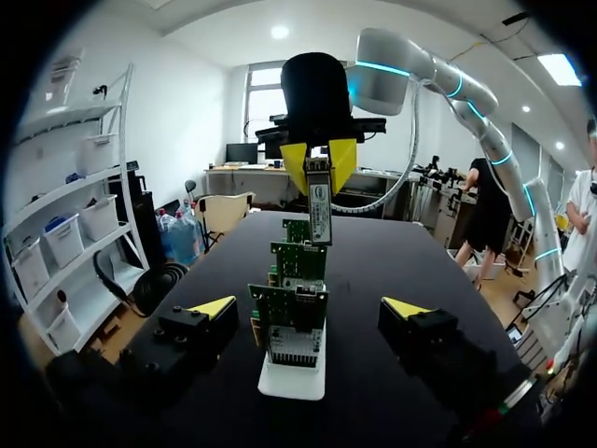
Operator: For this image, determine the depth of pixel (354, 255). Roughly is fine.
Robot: Somewhere near 0.5m.
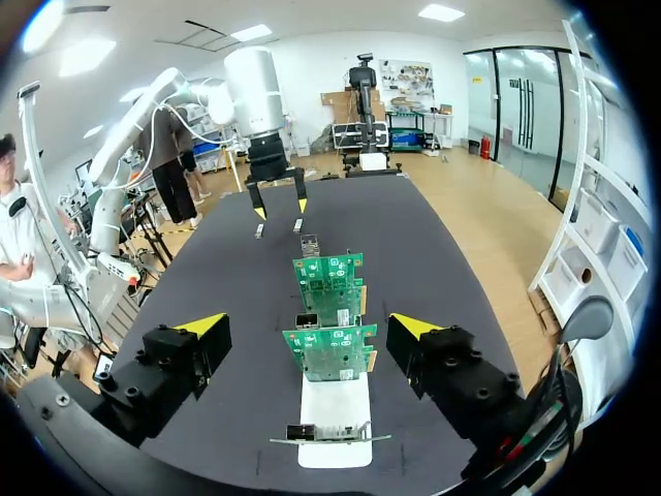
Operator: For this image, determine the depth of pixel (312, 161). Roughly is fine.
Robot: Somewhere near 3.1m.
